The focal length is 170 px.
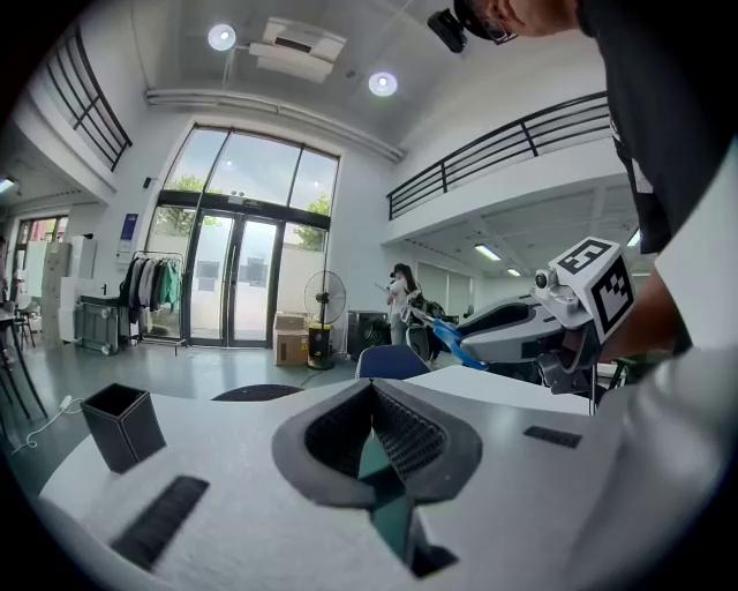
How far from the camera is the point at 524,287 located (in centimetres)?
492.4

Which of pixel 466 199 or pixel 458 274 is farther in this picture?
pixel 458 274

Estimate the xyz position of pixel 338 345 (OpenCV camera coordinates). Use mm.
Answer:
(-620, 1025, 3351)

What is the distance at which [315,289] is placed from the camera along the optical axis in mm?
3318

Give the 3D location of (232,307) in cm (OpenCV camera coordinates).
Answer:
(-252.3, 24.7, 271.5)

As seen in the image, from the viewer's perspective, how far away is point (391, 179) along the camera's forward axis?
4248 mm

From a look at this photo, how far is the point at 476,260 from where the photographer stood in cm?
524.3

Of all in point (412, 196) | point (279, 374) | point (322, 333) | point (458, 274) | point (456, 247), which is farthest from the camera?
point (458, 274)

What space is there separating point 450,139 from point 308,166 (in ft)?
10.26

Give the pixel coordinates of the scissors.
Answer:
(452, 338)

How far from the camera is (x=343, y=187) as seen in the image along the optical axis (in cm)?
358.5

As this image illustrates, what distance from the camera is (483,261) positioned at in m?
5.20

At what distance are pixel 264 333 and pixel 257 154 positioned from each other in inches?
151.10

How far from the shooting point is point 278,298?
3173mm

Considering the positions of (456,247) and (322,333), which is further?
(456,247)

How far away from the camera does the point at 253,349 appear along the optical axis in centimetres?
286.4

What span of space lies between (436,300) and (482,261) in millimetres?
2147

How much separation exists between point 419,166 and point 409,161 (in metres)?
0.48
